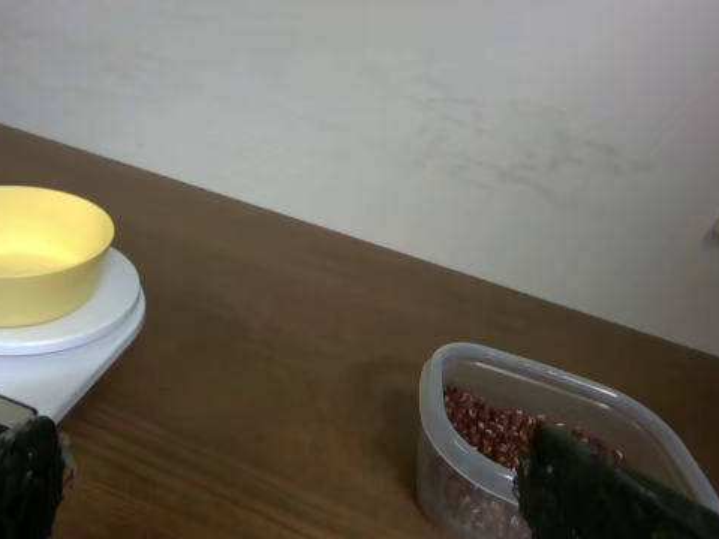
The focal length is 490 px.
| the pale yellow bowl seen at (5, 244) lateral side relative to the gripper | Left. |
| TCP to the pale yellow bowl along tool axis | 25.4 cm. |
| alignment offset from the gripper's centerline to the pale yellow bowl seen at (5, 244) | Left by 21.5 cm / down by 5.9 cm. |
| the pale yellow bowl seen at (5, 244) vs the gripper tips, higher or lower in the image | Higher. |
